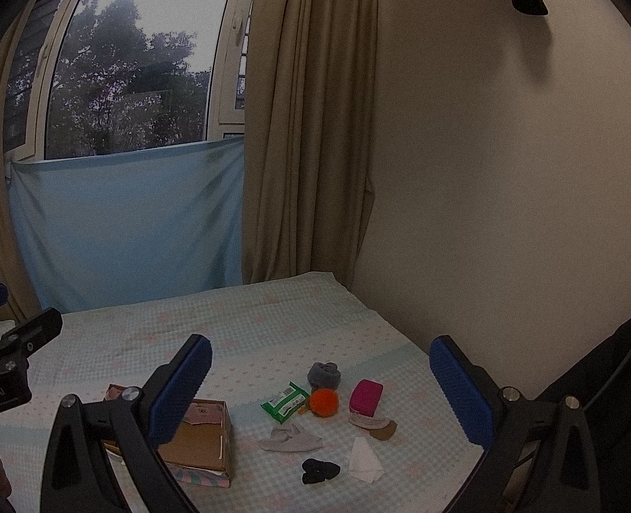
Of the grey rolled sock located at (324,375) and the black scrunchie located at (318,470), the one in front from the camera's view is the black scrunchie.
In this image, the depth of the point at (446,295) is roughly 84.3 centimeters.
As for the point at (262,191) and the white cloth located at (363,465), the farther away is the point at (262,191).
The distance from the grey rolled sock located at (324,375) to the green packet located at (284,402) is 12.7 centimeters.
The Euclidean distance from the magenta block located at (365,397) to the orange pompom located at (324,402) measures 10.9 centimeters.
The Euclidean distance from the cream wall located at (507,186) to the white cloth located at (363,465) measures 81.5 centimeters.
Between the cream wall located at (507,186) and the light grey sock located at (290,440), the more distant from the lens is the cream wall.
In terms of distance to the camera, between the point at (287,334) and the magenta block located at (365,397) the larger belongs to the point at (287,334).
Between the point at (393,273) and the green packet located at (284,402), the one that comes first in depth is the green packet located at (284,402).
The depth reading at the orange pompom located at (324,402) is 54.8 centimeters.
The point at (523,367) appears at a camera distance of 56.1 centimeters.
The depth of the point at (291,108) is 84.1 centimeters.
